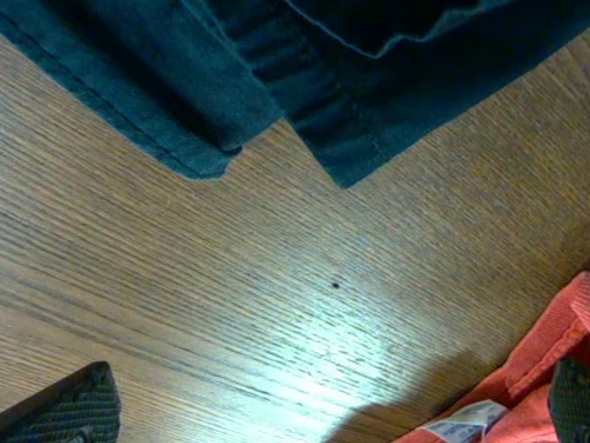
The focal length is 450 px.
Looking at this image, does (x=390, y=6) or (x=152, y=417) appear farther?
(x=152, y=417)

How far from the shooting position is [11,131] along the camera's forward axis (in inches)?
5.08

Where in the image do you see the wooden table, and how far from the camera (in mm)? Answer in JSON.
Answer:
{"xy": [102, 253], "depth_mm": 150}

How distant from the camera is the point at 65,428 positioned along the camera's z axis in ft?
0.267

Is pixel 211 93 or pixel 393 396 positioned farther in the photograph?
pixel 393 396

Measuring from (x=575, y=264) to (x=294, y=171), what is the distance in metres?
0.116

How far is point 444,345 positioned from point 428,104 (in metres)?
0.128

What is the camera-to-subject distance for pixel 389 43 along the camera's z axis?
0.079 metres

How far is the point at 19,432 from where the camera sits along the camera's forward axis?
2.80 inches

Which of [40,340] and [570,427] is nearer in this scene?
[570,427]

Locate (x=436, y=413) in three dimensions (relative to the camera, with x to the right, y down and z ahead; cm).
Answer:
(6.6, 8.9, 20.2)

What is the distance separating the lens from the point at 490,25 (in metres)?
0.079

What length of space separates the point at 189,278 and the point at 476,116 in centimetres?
10.7

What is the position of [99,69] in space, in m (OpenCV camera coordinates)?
(-0.038, -0.030, 0.092)

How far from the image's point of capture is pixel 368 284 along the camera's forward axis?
0.533 ft

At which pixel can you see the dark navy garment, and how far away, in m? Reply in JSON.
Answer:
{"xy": [350, 72], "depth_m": 0.084}

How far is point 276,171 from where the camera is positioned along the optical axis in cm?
13.9

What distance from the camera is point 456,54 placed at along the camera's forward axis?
81 millimetres

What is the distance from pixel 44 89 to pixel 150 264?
0.196 feet
